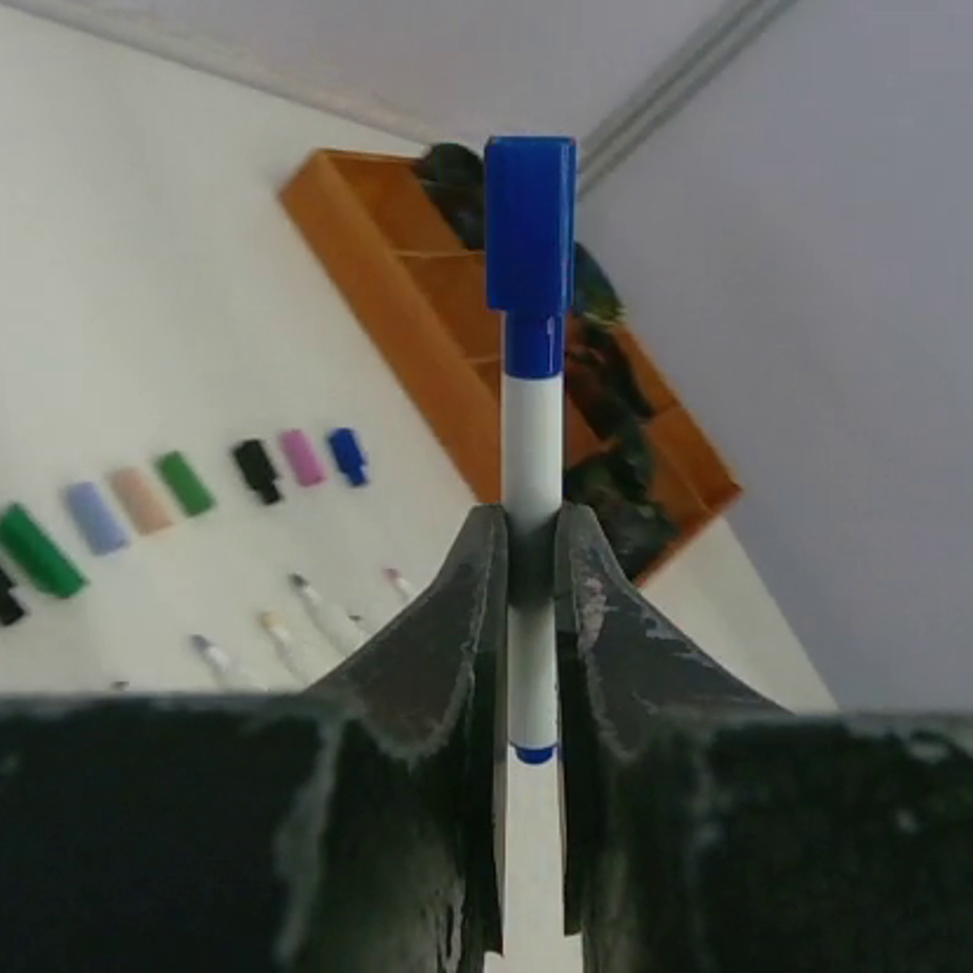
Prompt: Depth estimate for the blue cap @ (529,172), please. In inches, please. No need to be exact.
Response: Roughly 5 inches from the viewpoint.

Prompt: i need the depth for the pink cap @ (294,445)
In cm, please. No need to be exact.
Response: About 48 centimeters from the camera.

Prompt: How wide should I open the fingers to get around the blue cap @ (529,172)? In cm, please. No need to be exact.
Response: 1 centimeter, roughly.

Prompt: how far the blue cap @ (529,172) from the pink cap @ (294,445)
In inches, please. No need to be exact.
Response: ~15 inches

